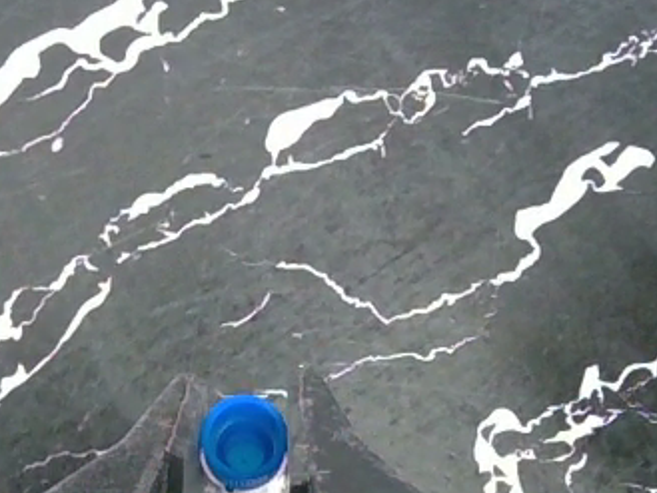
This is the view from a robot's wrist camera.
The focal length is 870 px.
Next: the point at 550,166 or the point at 80,408, which is closer to the camera? -> the point at 80,408
Checking: how far is the point at 26,312 from my camera right now? -> approx. 8.3 inches
The point at 226,194 — depth? -> approx. 9.1 inches
Give me the range from the camera to the point at 166,190. -> approx. 9.0 inches
What's the camera depth reading for the point at 162,370? -> approx. 8.3 inches
What depth does the camera see the point at 356,292 at? -> approx. 9.0 inches
Any idea how far the point at 166,190 is from the point at 550,166? -> approx. 4.3 inches
